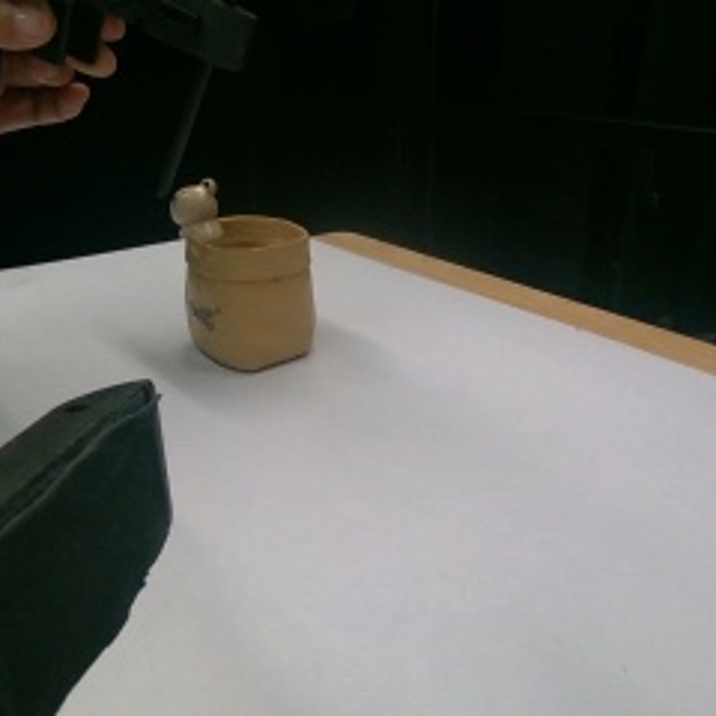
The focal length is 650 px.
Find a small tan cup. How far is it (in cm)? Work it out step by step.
Position in the image: (249, 284)
Edges: (186, 298), (311, 288)
Size in the image = √((311 − 186)² + (298 − 288)²) = 125 px
Real size ≈ 7.5 cm
Distance = focal length × real size / size in the image = 650 × 7.5 / 125 = 39.0 cm
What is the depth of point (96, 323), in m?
0.447
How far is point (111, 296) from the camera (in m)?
0.496
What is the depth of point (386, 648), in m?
0.214
